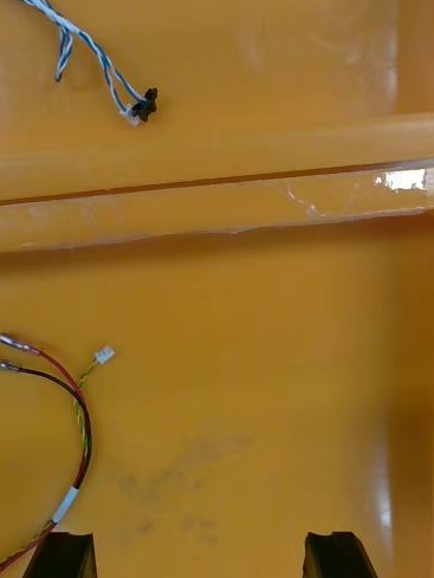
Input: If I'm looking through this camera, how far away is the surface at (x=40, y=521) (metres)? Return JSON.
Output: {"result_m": 0.244}
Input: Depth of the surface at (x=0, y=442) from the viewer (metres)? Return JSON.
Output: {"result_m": 0.235}
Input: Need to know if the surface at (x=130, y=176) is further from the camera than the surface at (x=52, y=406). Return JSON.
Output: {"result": false}
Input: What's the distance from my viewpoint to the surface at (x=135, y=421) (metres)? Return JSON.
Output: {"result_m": 0.238}
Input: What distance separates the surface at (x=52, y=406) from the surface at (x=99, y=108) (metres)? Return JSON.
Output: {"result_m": 0.146}
